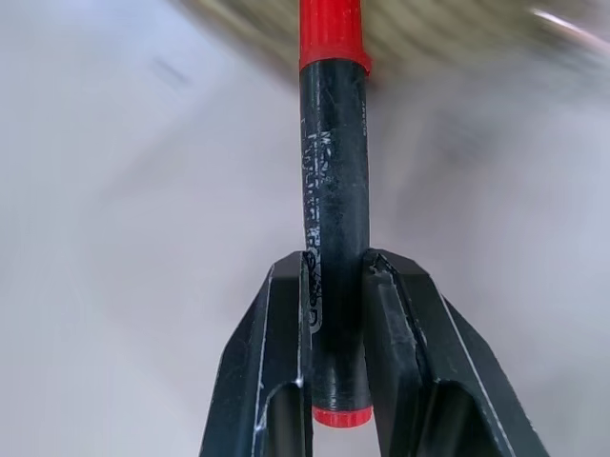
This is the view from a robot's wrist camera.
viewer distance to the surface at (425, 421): 0.060 m
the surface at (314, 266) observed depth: 0.091 m
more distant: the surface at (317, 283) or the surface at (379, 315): The surface at (317, 283)
